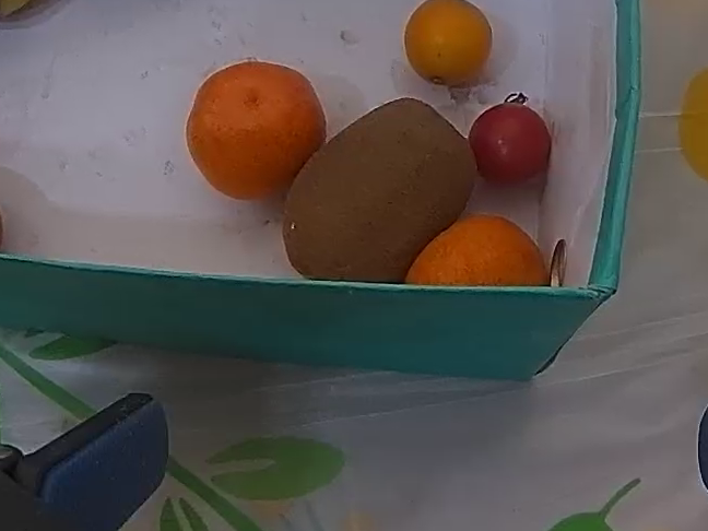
[request] Does moving the red cherry-like fruit located at column 512, row 144 to the image centre require increasing its x-coordinate?
[reply] No.
[request] A pointer held at the round orange located at column 257, row 119 should indicate the brown kiwi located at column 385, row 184. Which way in the image does it aim horizontally, left or right?
[reply] Right.
[request] Seen from the camera, does reaching the red cherry-like fruit located at column 512, row 144 from its right put the hand between the round orange located at column 257, row 119 and the red cherry-like fruit located at column 512, row 144?
[reply] No.
[request] Is the strip of image to the left of the small orange fruit located at column 482, row 247 wider than the strip to its right?
[reply] Yes.
